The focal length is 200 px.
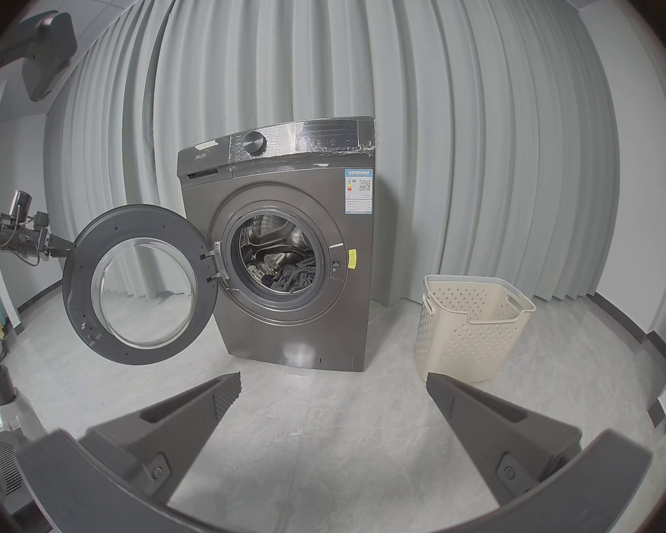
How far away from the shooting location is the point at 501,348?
0.545 m

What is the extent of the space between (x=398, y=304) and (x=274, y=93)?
4.454ft

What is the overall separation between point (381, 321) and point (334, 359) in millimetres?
439

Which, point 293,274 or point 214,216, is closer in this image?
point 214,216

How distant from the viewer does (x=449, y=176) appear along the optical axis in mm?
885

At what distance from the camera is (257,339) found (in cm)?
71.9

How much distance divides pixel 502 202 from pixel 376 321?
3.219 ft

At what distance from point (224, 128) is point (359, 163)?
0.986 meters

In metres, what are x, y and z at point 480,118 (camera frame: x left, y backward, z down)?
(-0.742, -0.726, -0.753)

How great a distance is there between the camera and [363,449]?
1.490 feet

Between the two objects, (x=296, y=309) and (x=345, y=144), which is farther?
(x=296, y=309)

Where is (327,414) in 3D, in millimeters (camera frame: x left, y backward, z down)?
(16, -573, 498)

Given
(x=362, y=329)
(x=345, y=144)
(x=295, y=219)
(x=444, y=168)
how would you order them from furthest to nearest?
(x=444, y=168) > (x=362, y=329) > (x=295, y=219) > (x=345, y=144)

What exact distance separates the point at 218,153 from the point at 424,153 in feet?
3.068

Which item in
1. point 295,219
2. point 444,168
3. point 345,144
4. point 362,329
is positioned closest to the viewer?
point 345,144

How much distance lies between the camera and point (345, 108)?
2.660 feet

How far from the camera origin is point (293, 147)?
0.447 metres

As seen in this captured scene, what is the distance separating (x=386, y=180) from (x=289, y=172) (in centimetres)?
63.4

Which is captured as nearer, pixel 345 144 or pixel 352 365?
pixel 345 144

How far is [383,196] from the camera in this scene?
3.225 feet

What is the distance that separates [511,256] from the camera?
0.990 m

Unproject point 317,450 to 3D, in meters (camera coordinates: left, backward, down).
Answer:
(0.044, -0.453, 0.545)

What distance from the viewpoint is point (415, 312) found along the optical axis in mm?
1110
